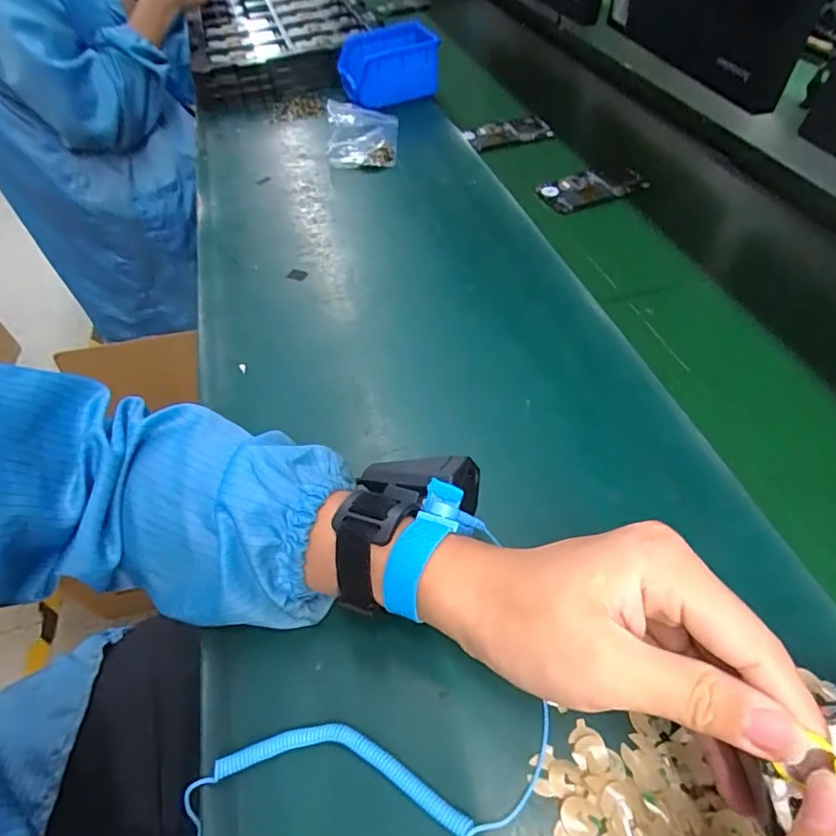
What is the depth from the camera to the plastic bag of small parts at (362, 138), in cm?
67.9
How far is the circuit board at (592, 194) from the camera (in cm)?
60.1
